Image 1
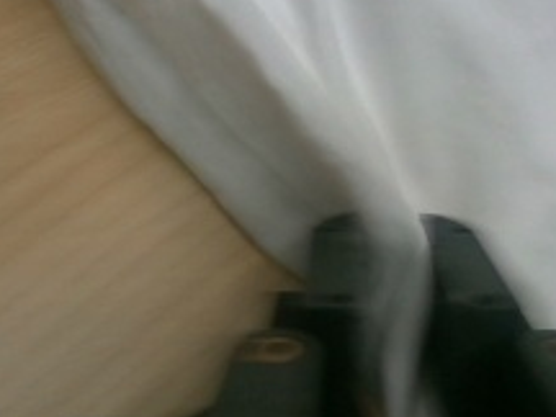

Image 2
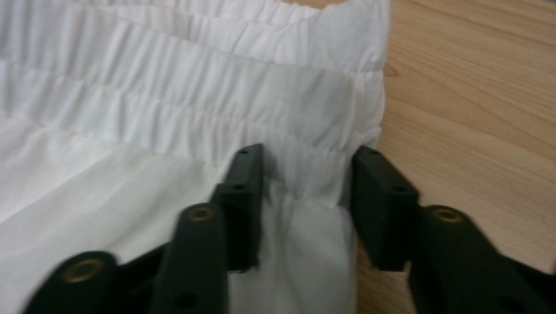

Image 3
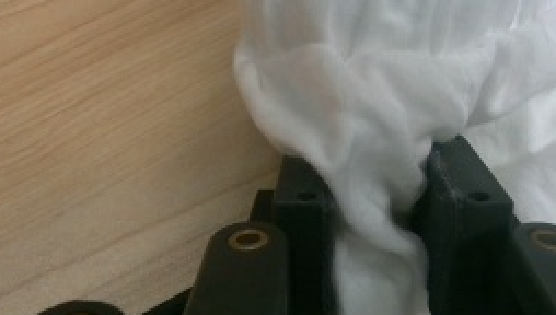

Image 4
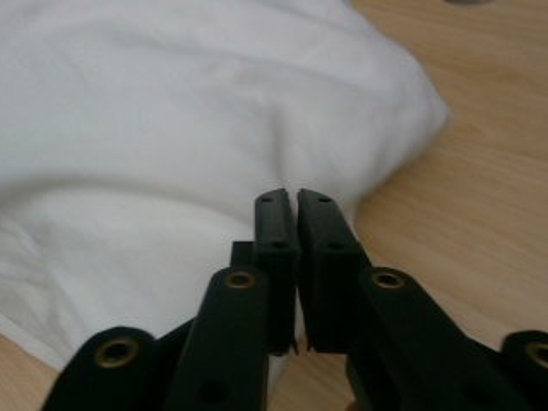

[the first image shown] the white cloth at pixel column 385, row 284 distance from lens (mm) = 95
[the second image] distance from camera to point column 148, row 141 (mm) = 115
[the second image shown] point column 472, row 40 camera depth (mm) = 139
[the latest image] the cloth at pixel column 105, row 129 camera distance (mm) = 161
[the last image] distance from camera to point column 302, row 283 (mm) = 88
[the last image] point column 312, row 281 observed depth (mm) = 80
